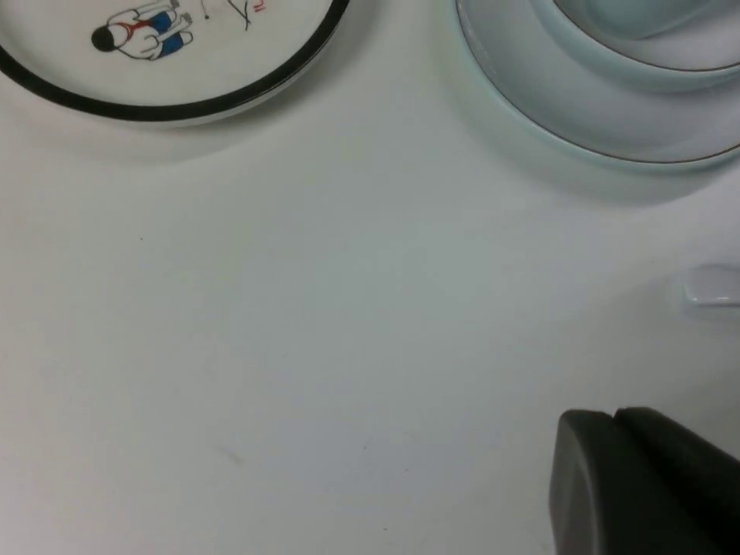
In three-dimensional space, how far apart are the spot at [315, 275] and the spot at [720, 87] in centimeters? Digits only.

21.9

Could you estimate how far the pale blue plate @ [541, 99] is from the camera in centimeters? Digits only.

33.7

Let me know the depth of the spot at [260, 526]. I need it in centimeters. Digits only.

27.0

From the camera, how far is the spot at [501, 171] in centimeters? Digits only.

33.3

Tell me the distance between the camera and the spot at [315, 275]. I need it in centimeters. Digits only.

30.6

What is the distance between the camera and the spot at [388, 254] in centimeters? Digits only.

31.3

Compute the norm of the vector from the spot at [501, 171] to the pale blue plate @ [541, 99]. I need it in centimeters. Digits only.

4.0

